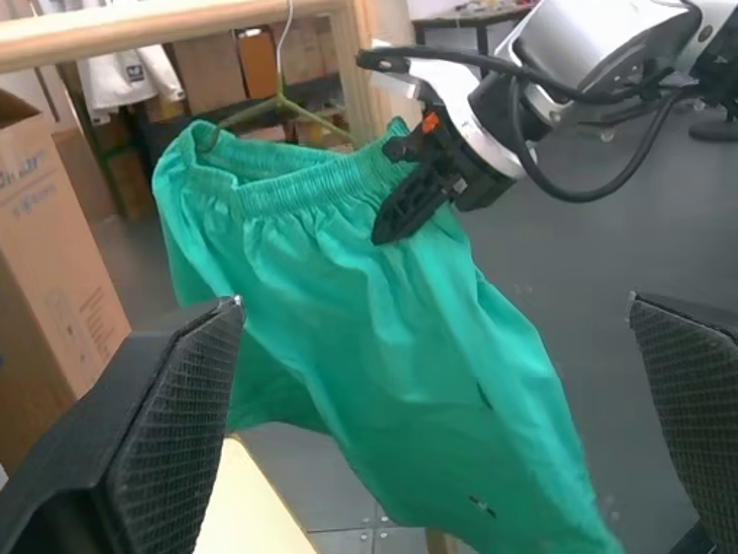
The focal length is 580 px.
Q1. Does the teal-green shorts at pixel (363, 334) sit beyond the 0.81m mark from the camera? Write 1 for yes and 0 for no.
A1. 0

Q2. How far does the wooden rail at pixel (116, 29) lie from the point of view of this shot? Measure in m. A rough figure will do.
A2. 0.42

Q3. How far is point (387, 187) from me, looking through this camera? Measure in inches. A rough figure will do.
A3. 14

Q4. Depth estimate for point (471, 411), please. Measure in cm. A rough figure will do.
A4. 38

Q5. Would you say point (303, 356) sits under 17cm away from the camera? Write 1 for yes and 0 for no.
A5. 0

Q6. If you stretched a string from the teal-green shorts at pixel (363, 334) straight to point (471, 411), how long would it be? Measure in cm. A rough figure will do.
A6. 9

